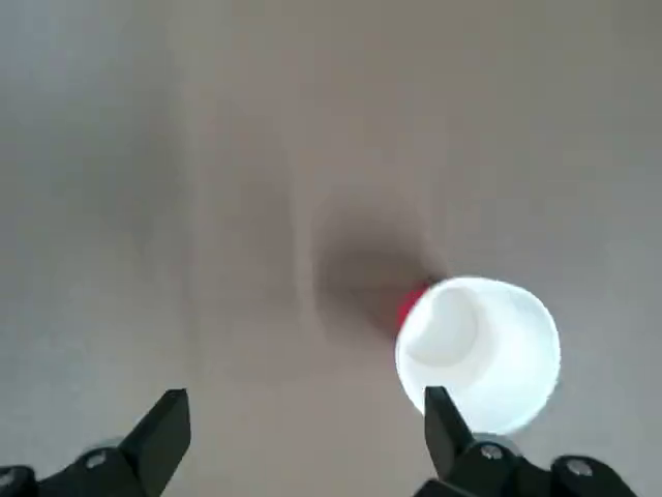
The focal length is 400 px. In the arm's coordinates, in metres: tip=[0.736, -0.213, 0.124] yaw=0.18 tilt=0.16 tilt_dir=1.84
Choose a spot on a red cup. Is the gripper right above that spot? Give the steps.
Red cup: at (478, 355)
Going straight down, the gripper lands at: (323, 338)
Gap right in the image: about 0.103 m
Gap up in the image: about -0.012 m
Image right, in the arm's axes = (cos(yaw), sin(yaw)) = (cos(0.18), sin(0.18)) = (0.984, 0.179)
Image up, in the arm's axes = (-sin(yaw), cos(yaw)) = (-0.179, 0.984)
Move = gap right * image right + gap up * image up = 0.103 * (0.984, 0.179) + (-0.012) * (-0.179, 0.984) = (0.103, 0.007) m
Goal = tip + move = (0.736, -0.213) + (0.103, 0.007) = (0.839, -0.206) m
Distance to move = sqrt(0.103^2 + 0.007^2) = 0.103 m
Lined up (within 0.02 m)? 0.103 >= 0.02, so no
